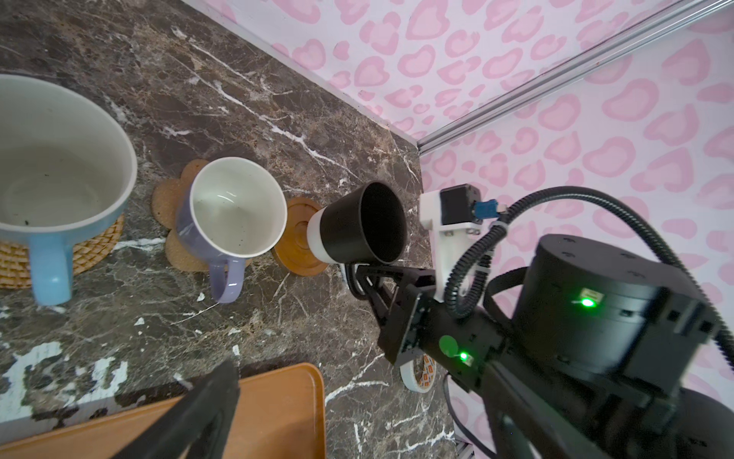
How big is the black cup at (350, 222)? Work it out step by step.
True span: about 12.1 cm
Edges: (309, 222), (406, 222)
Apparent span = 406 - 309 = 97 px
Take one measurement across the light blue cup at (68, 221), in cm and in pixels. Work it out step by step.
True span: about 11.8 cm
Edges: (68, 90), (68, 300)
Apparent span = 300 - 90 = 210 px
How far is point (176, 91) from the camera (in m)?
0.302
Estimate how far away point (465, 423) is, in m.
0.626
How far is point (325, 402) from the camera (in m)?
0.356
